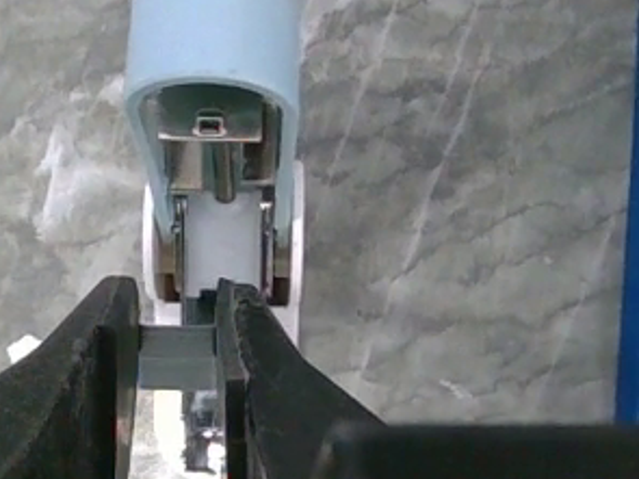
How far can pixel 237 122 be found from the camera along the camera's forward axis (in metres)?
0.12

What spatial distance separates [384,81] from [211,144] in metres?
0.05

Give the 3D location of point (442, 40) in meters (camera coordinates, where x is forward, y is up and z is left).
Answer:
(0.177, 0.037, -0.023)

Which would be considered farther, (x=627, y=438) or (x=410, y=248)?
(x=410, y=248)

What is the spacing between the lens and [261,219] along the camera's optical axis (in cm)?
15.9

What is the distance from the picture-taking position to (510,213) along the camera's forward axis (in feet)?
0.61

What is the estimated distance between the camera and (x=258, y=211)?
6.23 inches

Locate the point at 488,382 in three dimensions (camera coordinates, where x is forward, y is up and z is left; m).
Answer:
(0.192, -0.028, -0.033)

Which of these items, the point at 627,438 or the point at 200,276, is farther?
the point at 200,276

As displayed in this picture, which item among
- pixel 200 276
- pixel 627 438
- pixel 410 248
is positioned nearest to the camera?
pixel 627 438

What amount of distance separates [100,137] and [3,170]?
21 mm

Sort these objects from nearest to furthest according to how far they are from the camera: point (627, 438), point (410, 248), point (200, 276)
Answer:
point (627, 438), point (200, 276), point (410, 248)

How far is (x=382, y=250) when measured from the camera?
186mm

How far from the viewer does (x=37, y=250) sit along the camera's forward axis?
183 millimetres

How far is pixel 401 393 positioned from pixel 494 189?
44 millimetres

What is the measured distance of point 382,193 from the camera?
0.601ft

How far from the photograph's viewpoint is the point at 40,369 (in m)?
0.10

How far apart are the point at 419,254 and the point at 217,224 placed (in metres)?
0.05

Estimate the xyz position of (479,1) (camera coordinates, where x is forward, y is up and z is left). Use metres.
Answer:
(0.176, 0.044, -0.029)

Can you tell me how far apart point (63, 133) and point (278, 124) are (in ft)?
0.23

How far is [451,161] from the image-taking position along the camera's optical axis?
7.18 inches
